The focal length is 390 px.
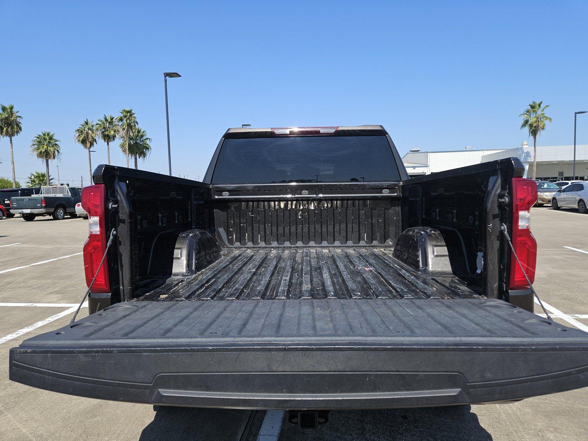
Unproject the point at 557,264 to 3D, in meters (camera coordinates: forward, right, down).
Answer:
(8.30, 5.58, 0.94)

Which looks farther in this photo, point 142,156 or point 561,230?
point 142,156

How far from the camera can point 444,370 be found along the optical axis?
5.24 feet

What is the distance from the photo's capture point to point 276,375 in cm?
161

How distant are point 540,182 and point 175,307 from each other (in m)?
32.5

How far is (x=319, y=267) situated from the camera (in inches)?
131

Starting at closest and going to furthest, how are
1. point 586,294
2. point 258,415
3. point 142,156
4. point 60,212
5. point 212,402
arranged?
point 212,402 → point 258,415 → point 586,294 → point 60,212 → point 142,156

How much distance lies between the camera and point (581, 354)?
1.61 m

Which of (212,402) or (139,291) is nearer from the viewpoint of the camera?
(212,402)

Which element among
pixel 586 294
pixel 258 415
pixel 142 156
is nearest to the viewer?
pixel 258 415

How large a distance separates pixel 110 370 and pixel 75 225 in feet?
69.7

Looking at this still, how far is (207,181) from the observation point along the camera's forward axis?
412cm

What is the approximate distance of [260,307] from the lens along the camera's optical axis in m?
2.24

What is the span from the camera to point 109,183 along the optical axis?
91.6 inches

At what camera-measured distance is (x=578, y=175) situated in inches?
2245

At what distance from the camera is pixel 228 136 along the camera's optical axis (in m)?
4.22

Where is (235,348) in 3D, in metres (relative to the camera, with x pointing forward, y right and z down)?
(1.61, -0.24, 0.53)

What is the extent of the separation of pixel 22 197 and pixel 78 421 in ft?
80.4

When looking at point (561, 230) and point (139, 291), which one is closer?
point (139, 291)

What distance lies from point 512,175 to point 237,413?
2471mm

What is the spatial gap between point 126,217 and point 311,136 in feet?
7.74

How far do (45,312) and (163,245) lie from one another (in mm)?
3615

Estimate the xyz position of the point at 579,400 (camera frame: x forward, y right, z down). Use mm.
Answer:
(3119, 2272, 1433)
